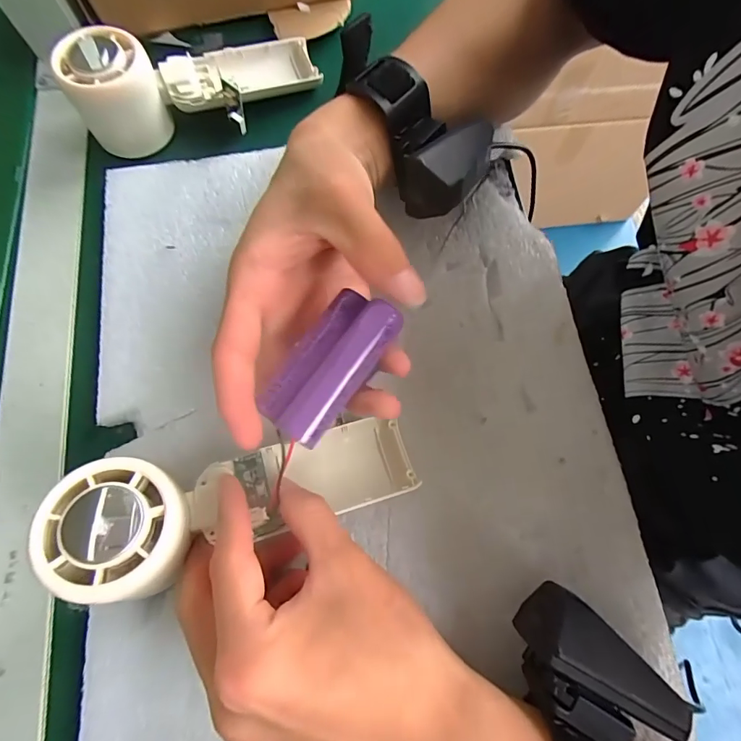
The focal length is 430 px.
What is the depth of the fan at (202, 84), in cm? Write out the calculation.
Edges: (49, 65), (322, 82)
Physical size ≈ 18.1 cm
Size in pixels = √((322 − 49)² + (82 − 65)²) = 274 px
Depth = focal length × physical size ÷ size in pixels = 430 × 18.1 ÷ 274 = 28.4 cm
